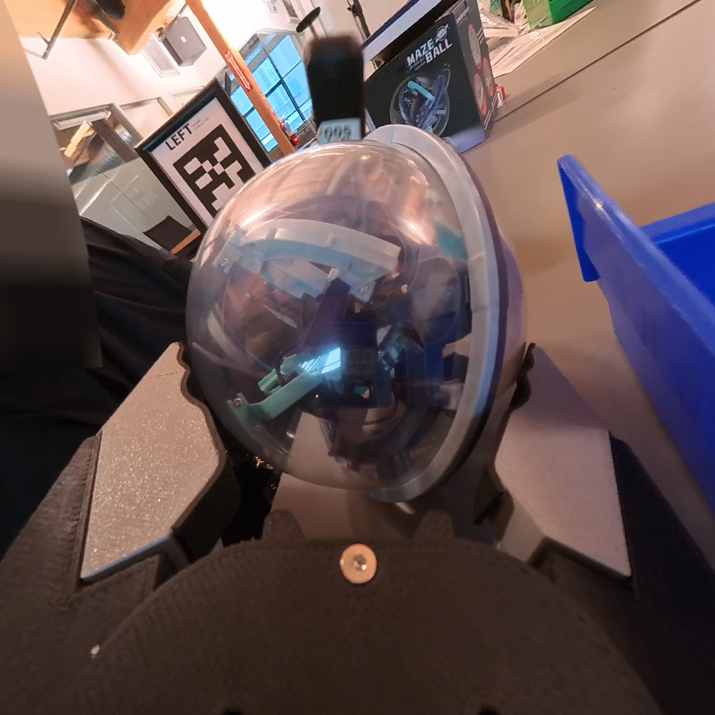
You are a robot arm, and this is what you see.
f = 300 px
* **lens-to-pixel (48,9) distance (meters):** 3.34
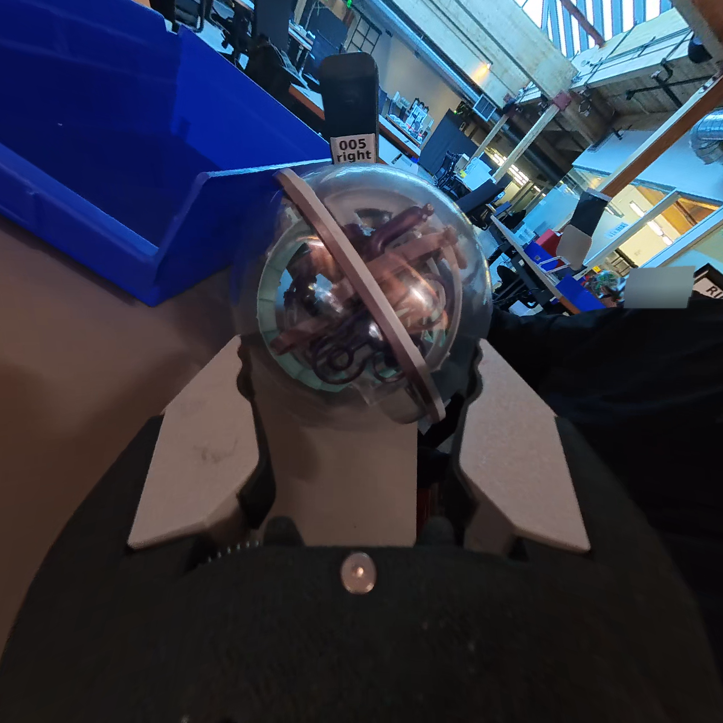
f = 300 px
* **lens-to-pixel (172,264) distance (meters):** 0.18
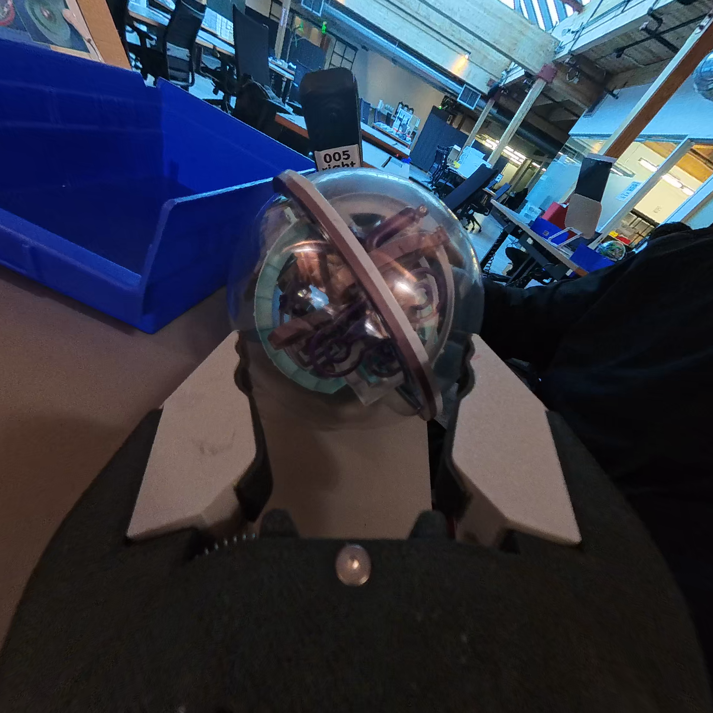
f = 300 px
* **lens-to-pixel (620,58) distance (meters):** 4.86
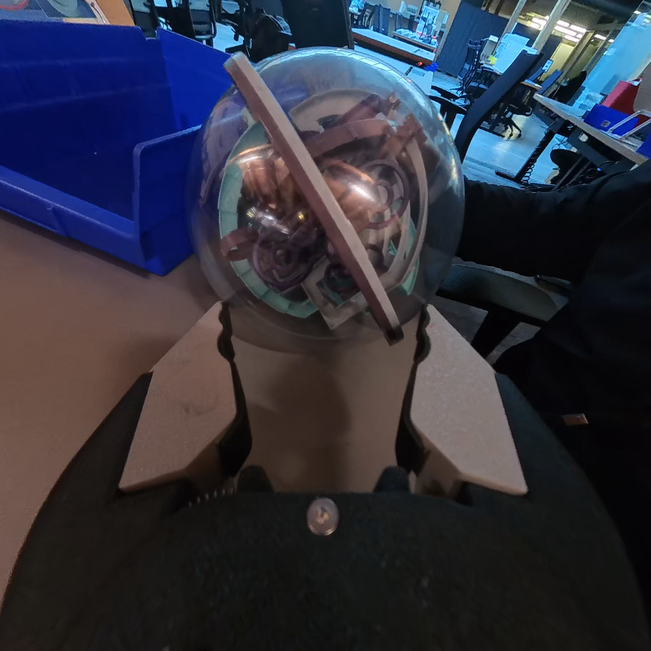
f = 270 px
* **lens-to-pixel (624,358) distance (meters):** 0.23
